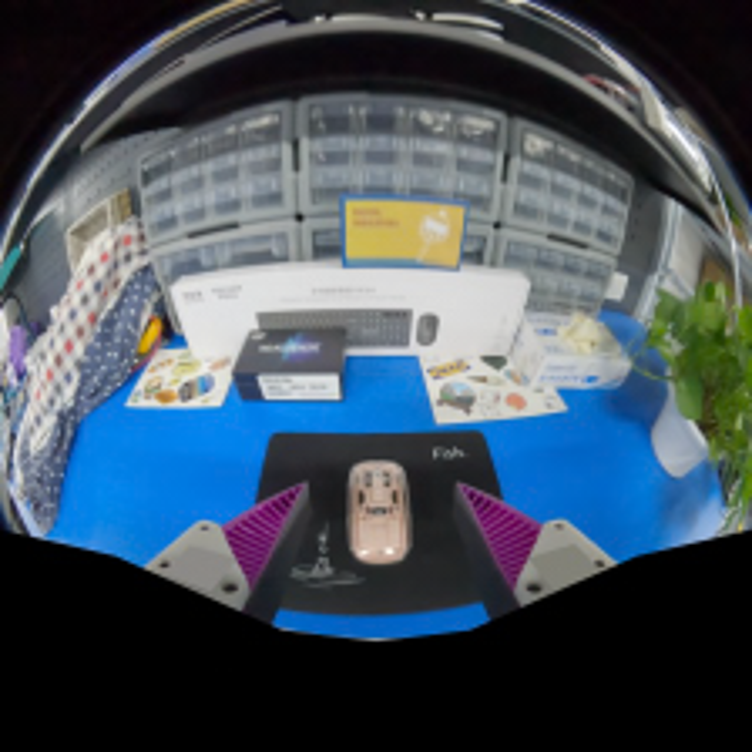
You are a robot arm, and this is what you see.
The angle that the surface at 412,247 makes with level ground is 89°.
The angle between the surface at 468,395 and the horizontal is 0°.
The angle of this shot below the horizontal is 43°.
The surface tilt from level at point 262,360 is 3°.
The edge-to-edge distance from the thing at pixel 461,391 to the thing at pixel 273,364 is 11.5 centimeters.
